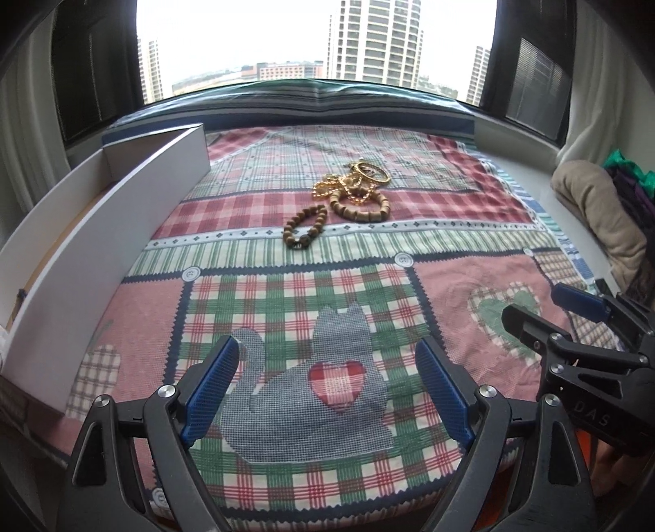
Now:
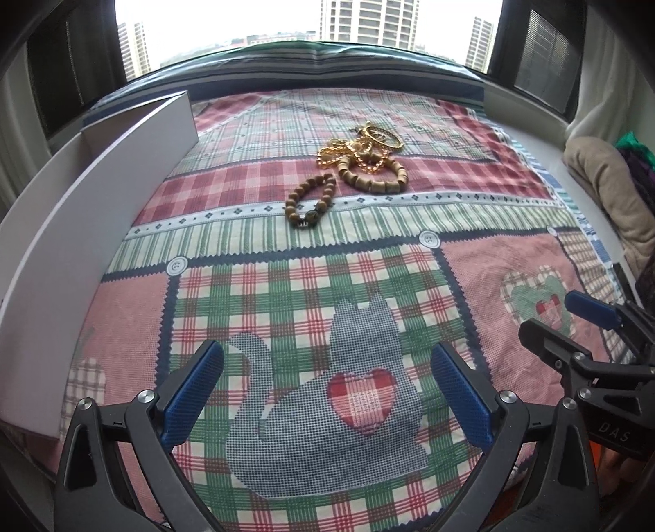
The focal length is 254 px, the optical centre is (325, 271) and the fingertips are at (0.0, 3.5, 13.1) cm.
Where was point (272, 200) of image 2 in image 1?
[273, 225]
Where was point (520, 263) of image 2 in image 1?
[489, 280]
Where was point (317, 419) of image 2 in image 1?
[298, 396]
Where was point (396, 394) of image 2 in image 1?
[365, 381]
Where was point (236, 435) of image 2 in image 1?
[230, 406]
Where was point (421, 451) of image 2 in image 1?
[387, 433]
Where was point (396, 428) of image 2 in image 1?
[364, 408]
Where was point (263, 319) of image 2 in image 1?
[259, 318]
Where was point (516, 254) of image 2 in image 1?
[486, 272]
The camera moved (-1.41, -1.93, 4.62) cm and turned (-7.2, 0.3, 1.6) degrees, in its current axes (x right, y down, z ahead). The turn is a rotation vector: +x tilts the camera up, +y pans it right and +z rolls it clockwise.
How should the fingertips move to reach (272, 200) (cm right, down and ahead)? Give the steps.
In image 1: (273, 225)
Lens distortion: small
Corrected for the turn = (273, 225) rotated by (7.2, -0.3, -1.6) degrees = (268, 193)
Disparity in y = 193 - 200 = -7 px, too small to triangulate
Estimated depth ~ 25.5 cm
Right of the camera ~ -5.5 cm
Down from the camera ~ -7.5 cm
From the fingertips = (right, down, depth) - fingertips = (-5.5, -7.5, 25.5) - (0.0, 3.5, 13.1) = (-5.5, -11.0, 12.4) cm
Between the fingers? no
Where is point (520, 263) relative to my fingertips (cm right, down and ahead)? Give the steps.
In image 1: (489, 280)
Lens distortion: too large to triangulate
Estimated depth ~ 21.7 cm
Right of the camera ~ 21.4 cm
Down from the camera ~ -0.8 cm
From the fingertips = (right, down, depth) - fingertips = (21.4, -0.8, 21.7) - (0.0, 3.5, 13.1) = (21.4, -4.3, 8.6) cm
Between the fingers? no
